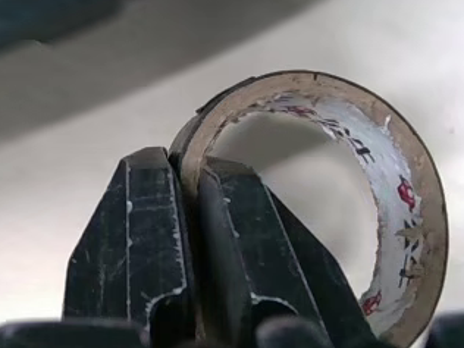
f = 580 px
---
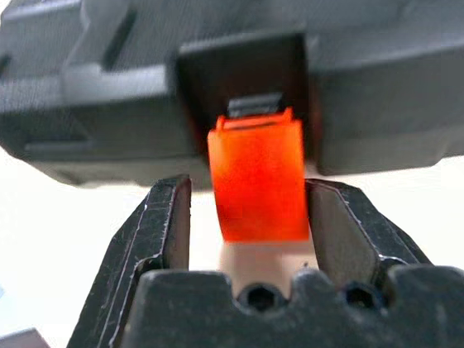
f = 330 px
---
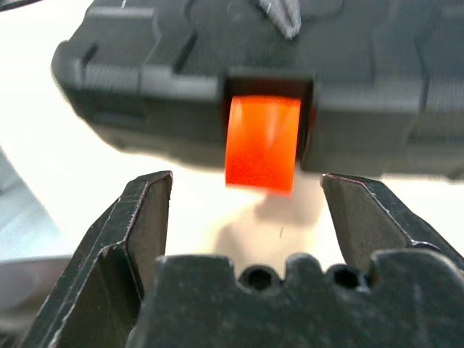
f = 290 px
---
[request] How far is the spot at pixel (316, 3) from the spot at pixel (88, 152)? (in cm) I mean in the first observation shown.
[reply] 6.0 cm.
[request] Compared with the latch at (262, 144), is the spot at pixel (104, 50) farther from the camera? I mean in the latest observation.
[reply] Yep.
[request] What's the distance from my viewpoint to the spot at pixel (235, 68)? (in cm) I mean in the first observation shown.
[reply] 12.8 cm.
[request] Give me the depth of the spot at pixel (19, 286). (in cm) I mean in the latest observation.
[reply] 29.2 cm.
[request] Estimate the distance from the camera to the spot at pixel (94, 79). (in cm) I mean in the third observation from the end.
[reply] 12.2 cm.
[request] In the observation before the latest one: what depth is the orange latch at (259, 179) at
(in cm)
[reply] 9.8 cm.
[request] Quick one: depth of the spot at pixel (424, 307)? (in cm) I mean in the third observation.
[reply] 4.4 cm.
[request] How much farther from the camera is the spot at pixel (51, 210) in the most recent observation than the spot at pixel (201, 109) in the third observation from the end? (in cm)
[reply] 4.7 cm.
